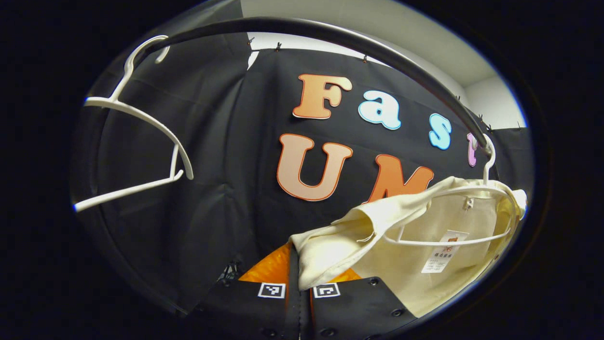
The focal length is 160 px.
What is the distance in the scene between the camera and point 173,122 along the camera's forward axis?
1.154 feet

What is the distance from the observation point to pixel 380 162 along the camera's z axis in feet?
2.036

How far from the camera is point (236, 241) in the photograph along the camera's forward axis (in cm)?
70.2

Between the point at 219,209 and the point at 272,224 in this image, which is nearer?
the point at 219,209

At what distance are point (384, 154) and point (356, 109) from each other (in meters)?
0.286

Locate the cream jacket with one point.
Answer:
(426, 246)

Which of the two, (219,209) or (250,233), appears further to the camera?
(250,233)

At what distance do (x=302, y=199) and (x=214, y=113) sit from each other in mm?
598

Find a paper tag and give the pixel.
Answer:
(443, 258)

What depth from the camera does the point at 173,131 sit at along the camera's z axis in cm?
36.1

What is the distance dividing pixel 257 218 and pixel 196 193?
0.366 m

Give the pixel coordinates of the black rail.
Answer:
(330, 35)

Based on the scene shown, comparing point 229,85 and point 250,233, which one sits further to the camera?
point 250,233

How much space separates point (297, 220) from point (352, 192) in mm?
301

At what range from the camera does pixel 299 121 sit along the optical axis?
712 millimetres

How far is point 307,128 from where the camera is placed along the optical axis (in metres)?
0.701

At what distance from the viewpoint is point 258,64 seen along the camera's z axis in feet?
2.588

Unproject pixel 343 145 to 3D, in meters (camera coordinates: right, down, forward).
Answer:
(0.185, -0.122, 0.659)

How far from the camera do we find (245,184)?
2.346 ft

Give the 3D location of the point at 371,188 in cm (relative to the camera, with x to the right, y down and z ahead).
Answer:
(30.9, 9.3, 63.1)
